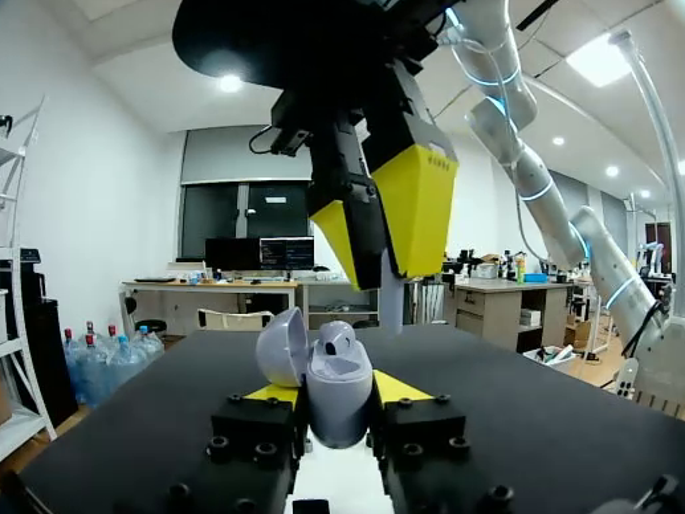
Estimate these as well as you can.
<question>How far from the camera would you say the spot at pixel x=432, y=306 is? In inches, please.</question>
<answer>Approx. 99.3 inches</answer>
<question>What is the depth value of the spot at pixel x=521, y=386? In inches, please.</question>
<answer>Approx. 12.3 inches</answer>
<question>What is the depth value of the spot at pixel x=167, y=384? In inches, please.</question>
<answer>Approx. 12.5 inches</answer>
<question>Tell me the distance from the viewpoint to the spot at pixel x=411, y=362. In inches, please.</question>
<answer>Approx. 17.9 inches</answer>
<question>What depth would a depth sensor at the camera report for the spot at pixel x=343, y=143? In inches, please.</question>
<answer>Approx. 4.7 inches</answer>
